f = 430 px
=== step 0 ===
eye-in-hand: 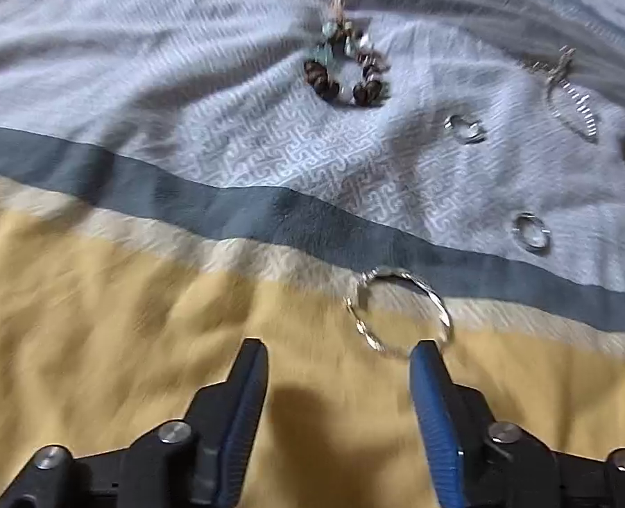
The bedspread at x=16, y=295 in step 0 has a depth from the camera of 13.1 centimeters.
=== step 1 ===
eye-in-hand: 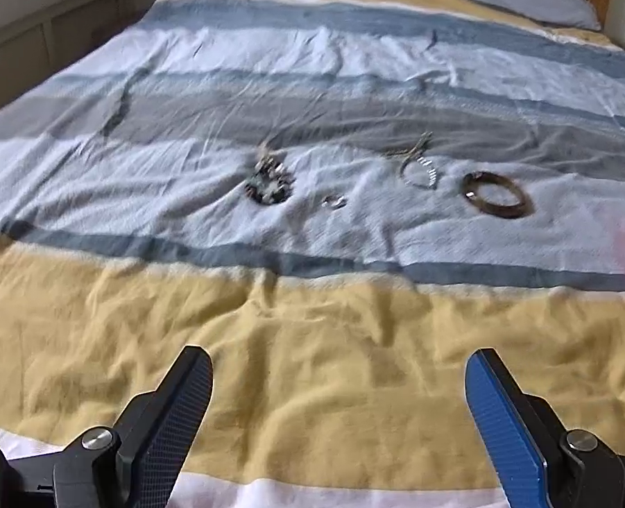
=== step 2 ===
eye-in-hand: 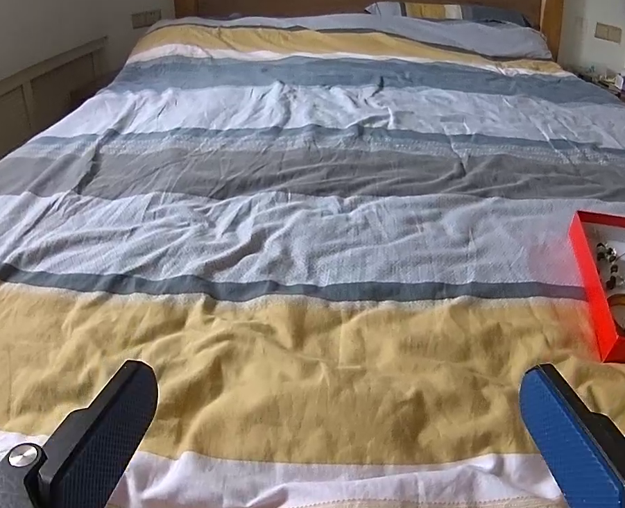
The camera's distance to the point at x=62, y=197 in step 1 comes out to 39.9 centimeters.
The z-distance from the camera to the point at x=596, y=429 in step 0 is 13.7 centimeters.
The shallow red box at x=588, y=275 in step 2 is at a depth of 38.5 centimeters.
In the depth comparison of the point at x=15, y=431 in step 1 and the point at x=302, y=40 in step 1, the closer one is the point at x=15, y=431 in step 1.
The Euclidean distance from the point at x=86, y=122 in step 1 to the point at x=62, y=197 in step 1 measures 20.2 centimeters.
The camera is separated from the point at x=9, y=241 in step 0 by 13.9 centimeters.
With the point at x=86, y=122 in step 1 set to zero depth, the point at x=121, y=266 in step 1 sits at -19.8 centimeters.
